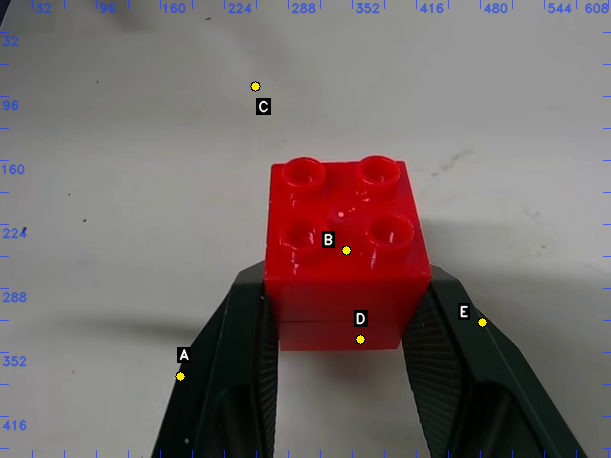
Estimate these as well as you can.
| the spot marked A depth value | 6.3 centimetres |
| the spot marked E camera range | 6.6 centimetres |
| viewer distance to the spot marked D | 8.6 centimetres |
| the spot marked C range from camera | 15.5 centimetres |
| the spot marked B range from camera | 7.4 centimetres |
